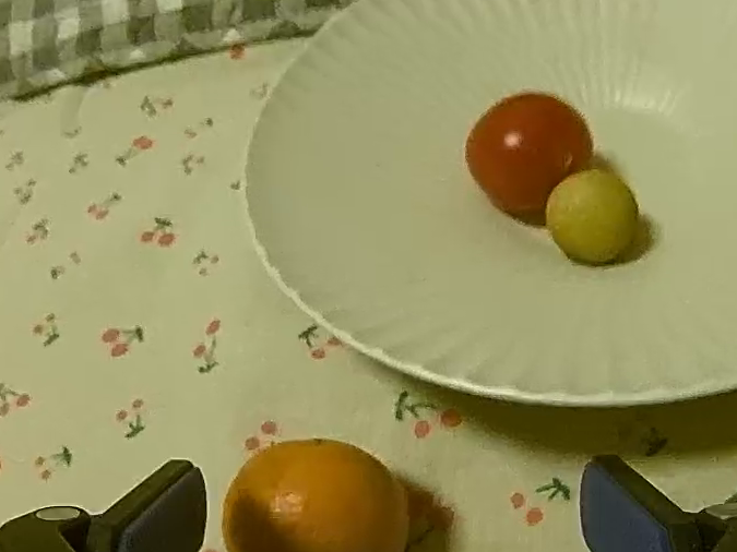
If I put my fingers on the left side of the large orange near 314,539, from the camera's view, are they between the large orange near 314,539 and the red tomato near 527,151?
no
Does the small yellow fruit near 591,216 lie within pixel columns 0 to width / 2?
no
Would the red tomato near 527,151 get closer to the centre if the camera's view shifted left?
no
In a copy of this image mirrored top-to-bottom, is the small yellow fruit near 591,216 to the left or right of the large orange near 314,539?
right
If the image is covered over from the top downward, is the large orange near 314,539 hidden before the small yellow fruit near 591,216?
no
